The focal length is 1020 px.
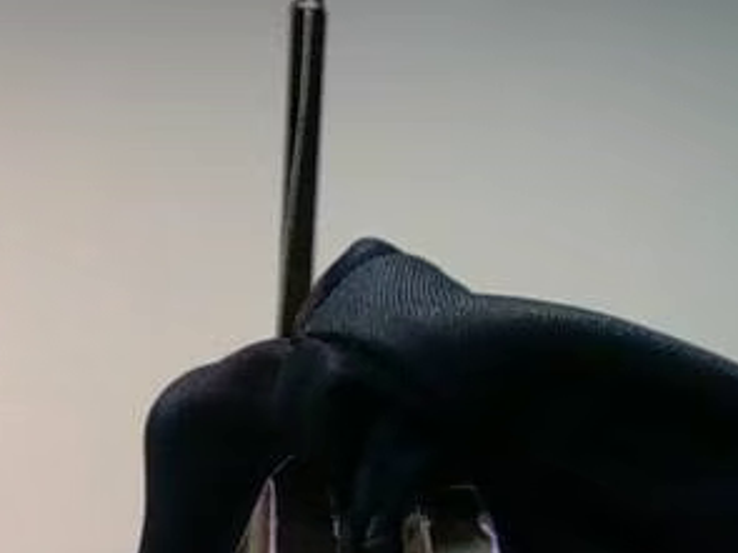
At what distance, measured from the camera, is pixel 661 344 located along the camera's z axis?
0.10m

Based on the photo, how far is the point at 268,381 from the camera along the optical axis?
0.369ft

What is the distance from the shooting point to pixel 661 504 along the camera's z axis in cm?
10.4

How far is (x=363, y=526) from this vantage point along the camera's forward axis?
8.8 cm

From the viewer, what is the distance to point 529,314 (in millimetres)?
104
